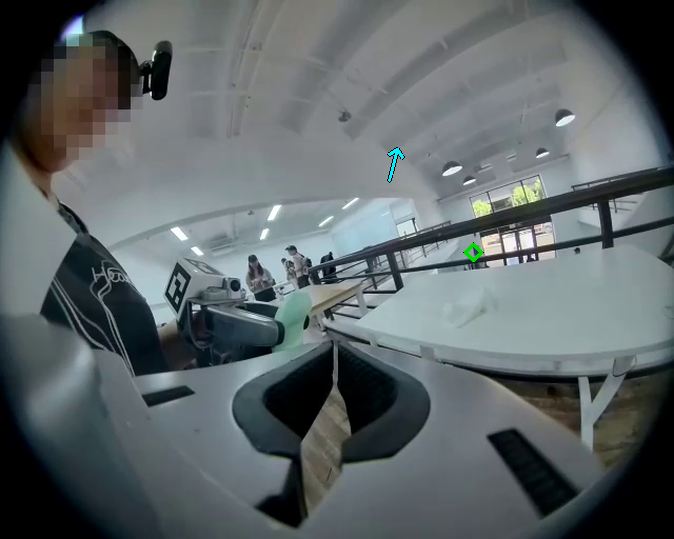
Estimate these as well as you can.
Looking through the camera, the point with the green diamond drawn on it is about 6.77 m away.
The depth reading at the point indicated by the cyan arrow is 4.31 m.
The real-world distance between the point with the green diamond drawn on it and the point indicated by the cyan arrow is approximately 6.38 m.
